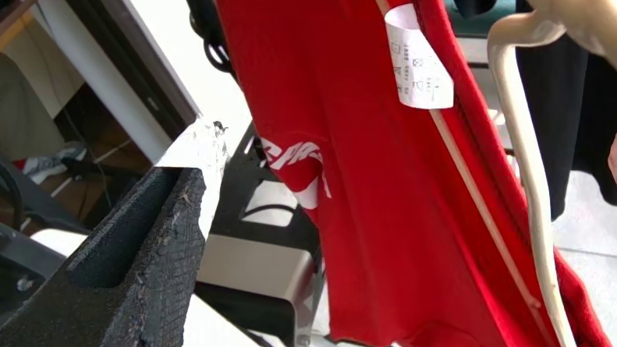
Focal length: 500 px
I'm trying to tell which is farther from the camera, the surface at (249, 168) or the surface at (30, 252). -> surface at (249, 168)
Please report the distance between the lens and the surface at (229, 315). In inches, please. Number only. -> 19.4
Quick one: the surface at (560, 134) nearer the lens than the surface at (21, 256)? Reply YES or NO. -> NO
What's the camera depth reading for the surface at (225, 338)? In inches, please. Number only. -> 15.2
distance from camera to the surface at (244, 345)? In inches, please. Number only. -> 16.0
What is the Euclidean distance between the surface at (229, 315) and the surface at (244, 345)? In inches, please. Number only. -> 3.5
